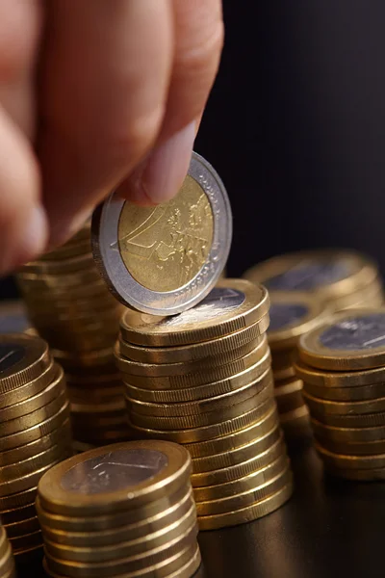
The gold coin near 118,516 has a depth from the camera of 21.5cm.
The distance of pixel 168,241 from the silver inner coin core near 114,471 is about 4.1cm.
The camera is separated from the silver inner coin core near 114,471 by 22.6cm.
